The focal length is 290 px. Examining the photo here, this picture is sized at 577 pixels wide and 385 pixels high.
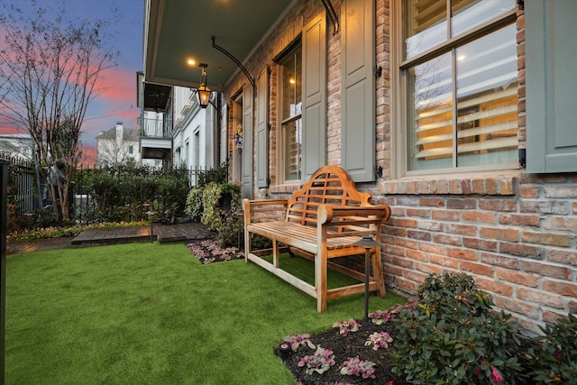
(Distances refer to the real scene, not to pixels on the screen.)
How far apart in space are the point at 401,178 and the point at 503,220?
833 mm

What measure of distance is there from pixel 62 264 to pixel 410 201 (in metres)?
3.74

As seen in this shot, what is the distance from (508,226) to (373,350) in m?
1.02

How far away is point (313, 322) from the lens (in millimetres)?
1852

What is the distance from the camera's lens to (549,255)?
4.82 feet

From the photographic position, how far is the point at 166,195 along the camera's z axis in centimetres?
679

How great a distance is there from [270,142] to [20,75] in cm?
500

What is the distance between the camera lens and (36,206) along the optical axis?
18.8ft

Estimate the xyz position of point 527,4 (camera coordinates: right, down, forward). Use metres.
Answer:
(1.25, -0.98, 1.53)

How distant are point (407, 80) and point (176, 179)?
19.6ft

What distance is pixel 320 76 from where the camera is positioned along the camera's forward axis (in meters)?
3.29

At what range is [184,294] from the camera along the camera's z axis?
93.7 inches

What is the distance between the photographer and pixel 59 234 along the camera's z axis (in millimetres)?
5188

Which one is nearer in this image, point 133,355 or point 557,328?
point 557,328

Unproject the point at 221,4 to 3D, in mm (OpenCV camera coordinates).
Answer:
(-907, -2531, 3943)

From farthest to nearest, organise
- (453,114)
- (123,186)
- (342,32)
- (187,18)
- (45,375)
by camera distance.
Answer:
1. (123,186)
2. (187,18)
3. (342,32)
4. (453,114)
5. (45,375)

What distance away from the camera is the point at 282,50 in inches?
169

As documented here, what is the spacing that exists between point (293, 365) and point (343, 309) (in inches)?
29.3

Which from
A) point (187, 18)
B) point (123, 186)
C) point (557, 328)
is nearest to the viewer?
point (557, 328)

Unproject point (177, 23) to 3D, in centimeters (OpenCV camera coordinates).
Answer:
(-168, -255, 441)

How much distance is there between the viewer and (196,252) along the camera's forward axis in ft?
12.6

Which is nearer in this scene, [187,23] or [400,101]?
[400,101]

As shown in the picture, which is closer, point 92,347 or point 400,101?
point 92,347
